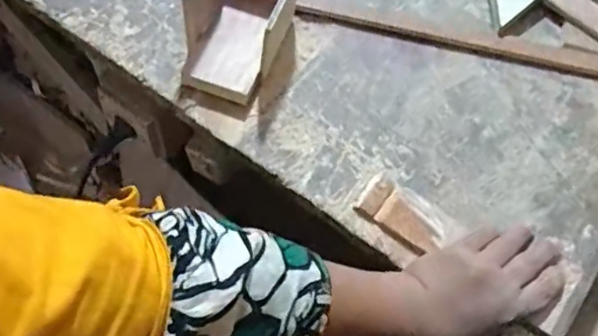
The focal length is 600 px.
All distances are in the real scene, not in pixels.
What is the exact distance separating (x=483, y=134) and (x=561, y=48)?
5.83 inches

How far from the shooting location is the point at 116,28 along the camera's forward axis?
58.9 centimetres

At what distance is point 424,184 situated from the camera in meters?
0.541

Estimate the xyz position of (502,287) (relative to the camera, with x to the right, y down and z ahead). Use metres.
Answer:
(0.157, 0.092, 0.473)

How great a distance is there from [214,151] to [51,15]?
0.257 m

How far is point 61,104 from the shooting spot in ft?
3.864

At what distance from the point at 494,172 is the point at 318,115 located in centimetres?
17.1

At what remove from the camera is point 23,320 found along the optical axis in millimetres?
214

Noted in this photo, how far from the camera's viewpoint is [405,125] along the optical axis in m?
0.570

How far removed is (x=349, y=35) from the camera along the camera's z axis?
614mm

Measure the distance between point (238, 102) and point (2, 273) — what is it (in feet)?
1.185

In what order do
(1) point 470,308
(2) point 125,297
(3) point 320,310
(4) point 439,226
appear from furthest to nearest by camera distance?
(4) point 439,226 > (1) point 470,308 > (3) point 320,310 > (2) point 125,297

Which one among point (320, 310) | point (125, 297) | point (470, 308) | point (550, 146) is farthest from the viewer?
point (550, 146)

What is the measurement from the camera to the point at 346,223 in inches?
20.50

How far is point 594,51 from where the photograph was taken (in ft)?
2.086

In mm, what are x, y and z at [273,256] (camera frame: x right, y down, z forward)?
(-16, 53, 359)

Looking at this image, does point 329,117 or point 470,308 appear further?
point 329,117

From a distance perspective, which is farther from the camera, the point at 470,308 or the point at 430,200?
the point at 430,200

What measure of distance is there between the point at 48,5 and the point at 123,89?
0.486ft

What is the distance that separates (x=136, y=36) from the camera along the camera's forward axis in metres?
0.586

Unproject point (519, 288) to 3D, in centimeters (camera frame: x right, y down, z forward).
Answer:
(17.1, 9.3, 47.7)

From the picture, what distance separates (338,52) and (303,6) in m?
0.062
